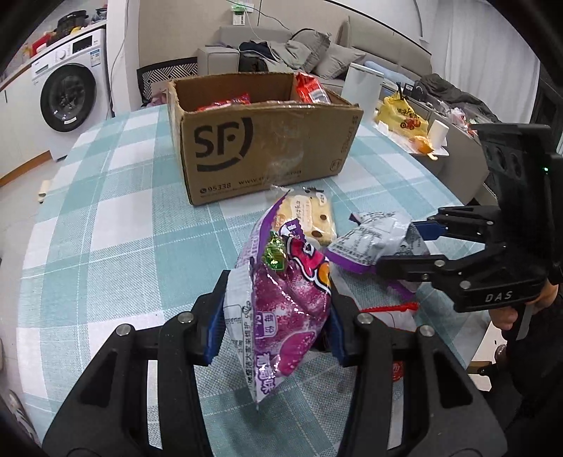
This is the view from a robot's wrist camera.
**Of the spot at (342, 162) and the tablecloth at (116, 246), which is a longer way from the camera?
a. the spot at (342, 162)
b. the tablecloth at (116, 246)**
a.

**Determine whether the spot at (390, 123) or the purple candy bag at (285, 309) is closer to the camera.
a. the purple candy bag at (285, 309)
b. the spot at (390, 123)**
a.

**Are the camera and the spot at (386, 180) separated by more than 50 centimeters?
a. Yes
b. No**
b.

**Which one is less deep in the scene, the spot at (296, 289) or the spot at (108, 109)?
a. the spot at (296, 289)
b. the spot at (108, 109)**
a.

